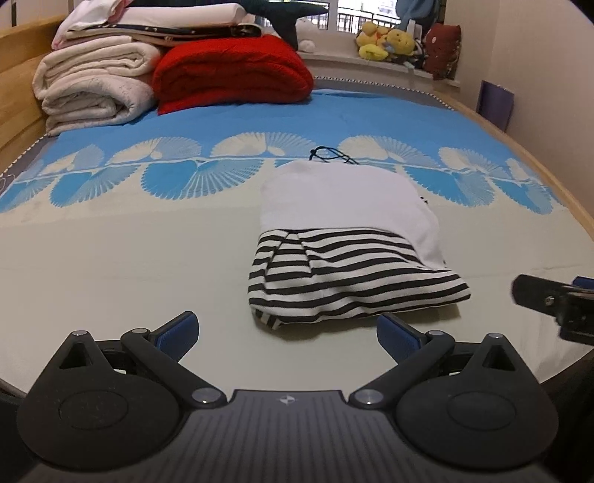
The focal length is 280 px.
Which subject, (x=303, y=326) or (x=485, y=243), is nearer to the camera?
(x=303, y=326)

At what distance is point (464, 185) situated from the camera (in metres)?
0.565

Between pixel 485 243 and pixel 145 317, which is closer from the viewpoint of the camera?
pixel 145 317

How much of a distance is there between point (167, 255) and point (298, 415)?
0.371 metres

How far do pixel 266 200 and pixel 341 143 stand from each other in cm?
38.1

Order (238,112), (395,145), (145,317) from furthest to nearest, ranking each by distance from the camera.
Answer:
(238,112) → (395,145) → (145,317)

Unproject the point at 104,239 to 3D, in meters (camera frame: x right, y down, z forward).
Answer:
(-0.315, -0.013, 0.393)

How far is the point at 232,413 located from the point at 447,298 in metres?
0.305

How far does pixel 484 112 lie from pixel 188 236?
5.157 ft

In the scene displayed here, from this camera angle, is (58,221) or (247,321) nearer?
(247,321)

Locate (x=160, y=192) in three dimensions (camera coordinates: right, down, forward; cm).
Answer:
(-25.3, -10.8, 49.0)

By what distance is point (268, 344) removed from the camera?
291 mm

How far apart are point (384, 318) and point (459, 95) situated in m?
1.770

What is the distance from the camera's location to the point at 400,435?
0.046 meters

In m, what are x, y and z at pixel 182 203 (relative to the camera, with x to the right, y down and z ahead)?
(-0.194, -0.079, 0.465)

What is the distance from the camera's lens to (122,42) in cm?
65.9

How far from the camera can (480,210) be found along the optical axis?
1.620 ft

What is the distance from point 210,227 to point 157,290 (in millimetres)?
135

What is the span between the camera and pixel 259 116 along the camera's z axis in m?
0.795

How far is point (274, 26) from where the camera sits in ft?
2.774

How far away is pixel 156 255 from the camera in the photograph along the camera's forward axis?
377 mm

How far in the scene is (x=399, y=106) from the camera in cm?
98.9

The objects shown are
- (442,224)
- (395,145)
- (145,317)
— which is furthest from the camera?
(395,145)
